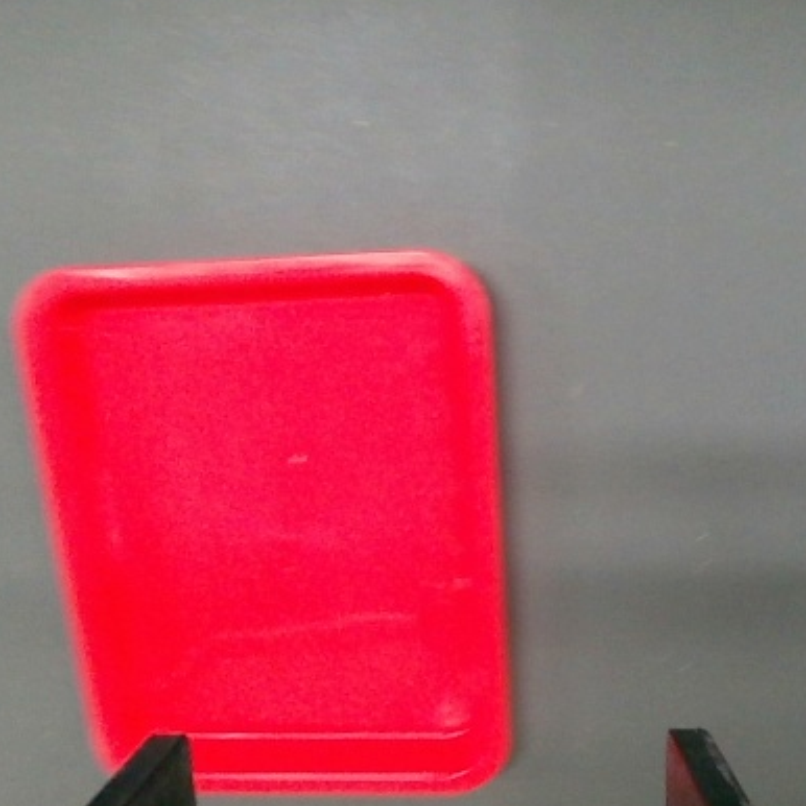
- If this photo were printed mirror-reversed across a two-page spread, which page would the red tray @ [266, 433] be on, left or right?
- right
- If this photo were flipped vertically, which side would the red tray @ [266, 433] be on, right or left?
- left
